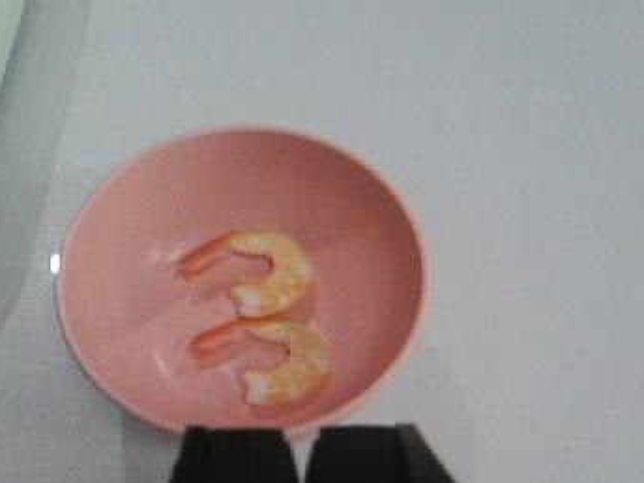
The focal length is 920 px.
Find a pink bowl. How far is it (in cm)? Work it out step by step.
Pixel: (130, 315)
Endpoints: (59, 273), (425, 285)
Span in the image = sqrt((425 - 59)**2 + (285 - 273)**2) = 366 px
Actual span ~ 13.3 cm
Depth = focal length * actual span / span in the image = 920 * 13.3 / 366 = 33.4 cm
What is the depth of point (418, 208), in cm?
42.2
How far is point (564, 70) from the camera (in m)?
0.466
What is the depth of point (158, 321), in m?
0.376
